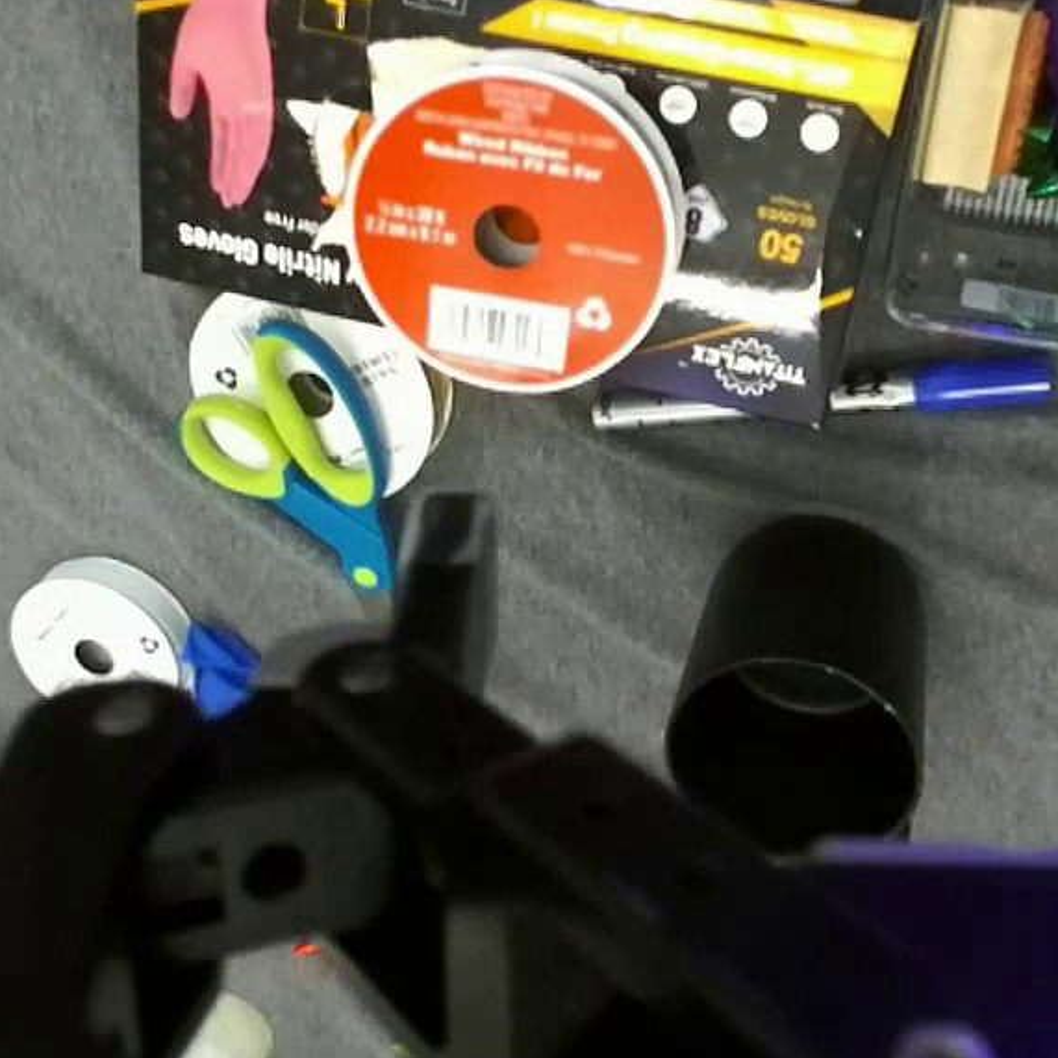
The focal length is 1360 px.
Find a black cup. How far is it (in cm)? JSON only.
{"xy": [793, 727], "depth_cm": 48.9}
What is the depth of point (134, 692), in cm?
10.8
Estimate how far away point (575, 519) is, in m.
0.540
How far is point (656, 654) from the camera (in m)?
0.556
